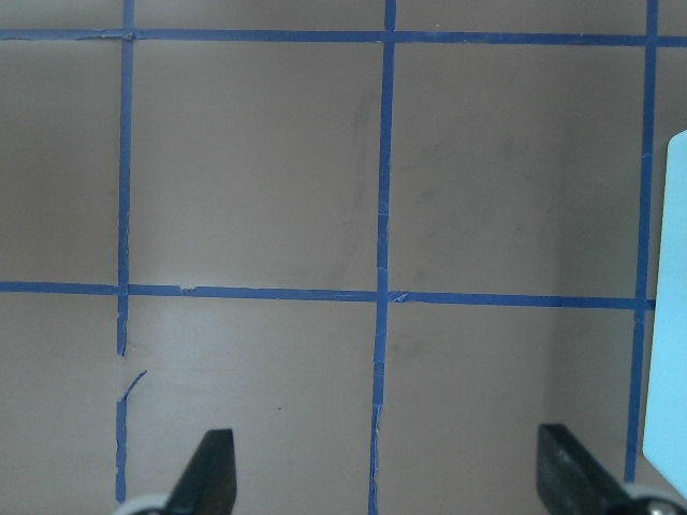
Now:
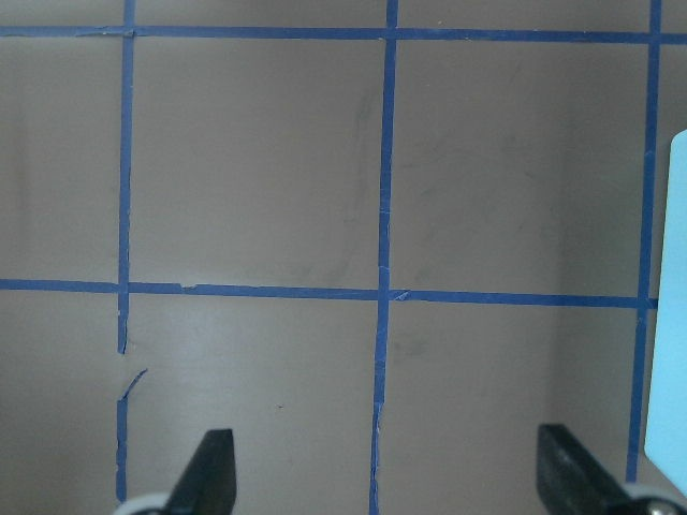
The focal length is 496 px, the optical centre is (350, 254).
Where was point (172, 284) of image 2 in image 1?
[171, 286]
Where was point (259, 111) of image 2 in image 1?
[258, 113]
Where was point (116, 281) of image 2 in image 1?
[115, 283]
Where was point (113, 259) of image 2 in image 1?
[112, 261]
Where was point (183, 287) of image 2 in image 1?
[182, 289]
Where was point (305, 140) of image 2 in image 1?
[304, 142]
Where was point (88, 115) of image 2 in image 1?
[87, 117]
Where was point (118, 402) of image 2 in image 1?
[117, 404]
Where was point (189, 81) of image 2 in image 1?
[188, 83]
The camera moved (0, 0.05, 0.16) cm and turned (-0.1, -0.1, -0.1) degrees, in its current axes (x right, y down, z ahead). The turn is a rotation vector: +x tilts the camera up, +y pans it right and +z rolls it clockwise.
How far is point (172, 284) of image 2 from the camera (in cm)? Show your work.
Match in image 1: (171, 286)
Lens distortion: small
With the camera's turn undone = (171, 286) rotated by (0.1, 0.1, 0.1) degrees = (172, 285)
Shift in y = 285 − 284 = 1 px, too small to triangulate
Estimated depth ≈ 46.9 cm
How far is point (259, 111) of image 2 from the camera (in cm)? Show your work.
Match in image 1: (258, 113)
Lens distortion: small
With the camera's turn undone = (258, 113) rotated by (0.1, 0.1, 0.1) degrees = (259, 112)
Shift in y = 112 − 111 = 1 px, too small to triangulate
Estimated depth ≈ 45.9 cm
